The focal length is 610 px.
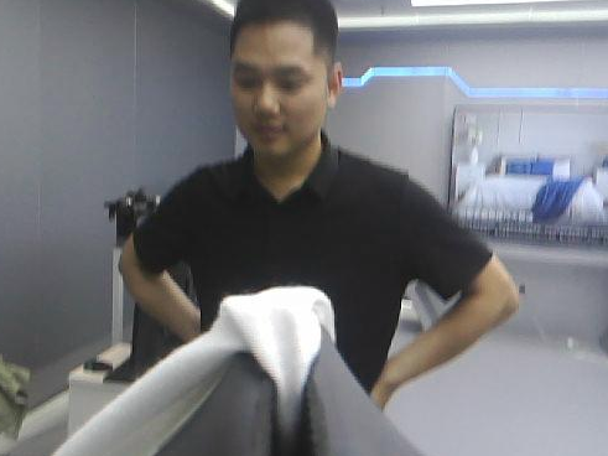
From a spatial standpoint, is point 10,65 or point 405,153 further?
point 405,153

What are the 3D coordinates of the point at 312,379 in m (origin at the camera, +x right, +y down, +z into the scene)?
(0.001, 0.023, 0.096)

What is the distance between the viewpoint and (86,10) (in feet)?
11.349

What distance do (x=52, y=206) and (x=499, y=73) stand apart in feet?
10.712

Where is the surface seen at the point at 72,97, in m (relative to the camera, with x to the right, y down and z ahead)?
(-1.308, -0.738, 3.399)

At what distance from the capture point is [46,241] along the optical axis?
330.3 cm

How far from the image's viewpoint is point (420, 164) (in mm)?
4824

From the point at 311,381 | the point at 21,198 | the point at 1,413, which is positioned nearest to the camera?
the point at 311,381

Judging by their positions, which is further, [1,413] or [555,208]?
[555,208]

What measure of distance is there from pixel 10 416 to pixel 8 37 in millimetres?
1757

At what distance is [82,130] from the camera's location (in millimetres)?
3511

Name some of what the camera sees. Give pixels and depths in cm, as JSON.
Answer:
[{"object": "T-shirt", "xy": [270, 322], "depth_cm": 11.5}]

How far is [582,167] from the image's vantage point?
4487mm

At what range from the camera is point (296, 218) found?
1125 millimetres

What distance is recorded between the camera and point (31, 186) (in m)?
3.155

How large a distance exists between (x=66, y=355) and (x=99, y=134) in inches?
51.96

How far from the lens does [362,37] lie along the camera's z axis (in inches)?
191.08

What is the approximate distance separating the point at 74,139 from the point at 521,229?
3200mm
